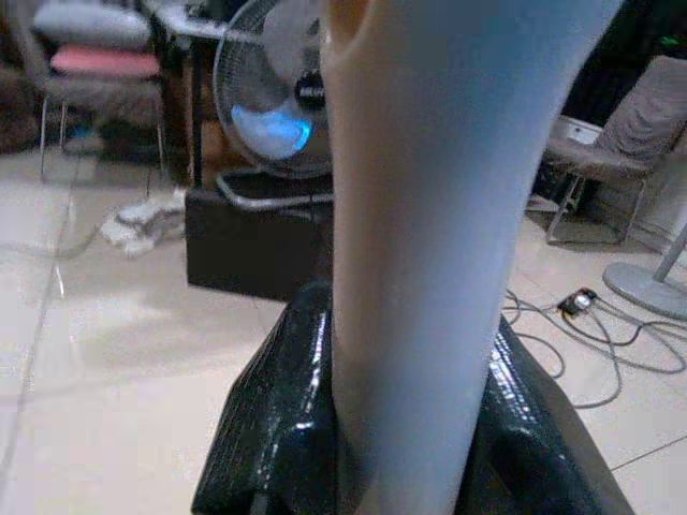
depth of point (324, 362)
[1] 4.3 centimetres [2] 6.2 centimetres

2

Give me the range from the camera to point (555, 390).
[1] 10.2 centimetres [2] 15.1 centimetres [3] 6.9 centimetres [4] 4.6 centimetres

3

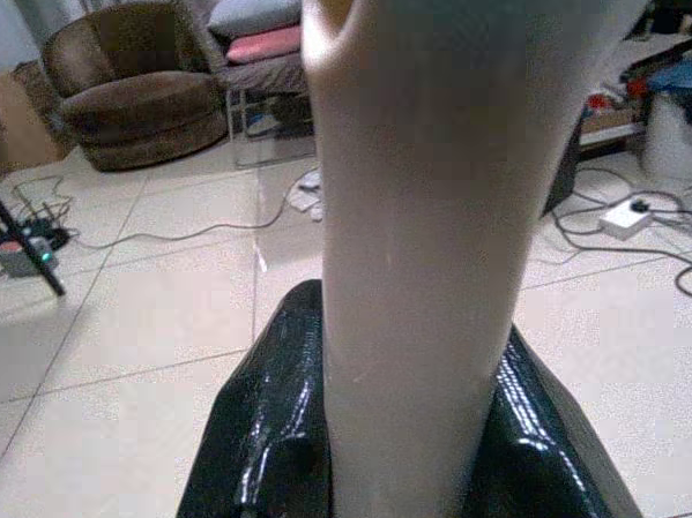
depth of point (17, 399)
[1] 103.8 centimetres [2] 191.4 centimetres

1

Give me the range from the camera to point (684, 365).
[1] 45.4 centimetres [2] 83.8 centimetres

2

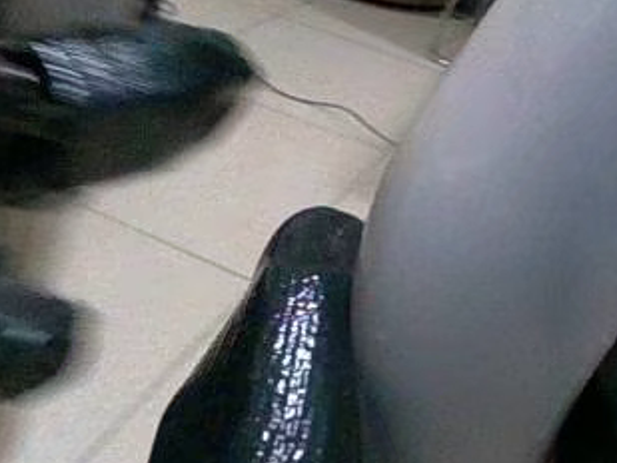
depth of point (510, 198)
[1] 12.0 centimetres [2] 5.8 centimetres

2

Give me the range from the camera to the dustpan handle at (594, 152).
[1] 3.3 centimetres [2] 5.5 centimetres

2

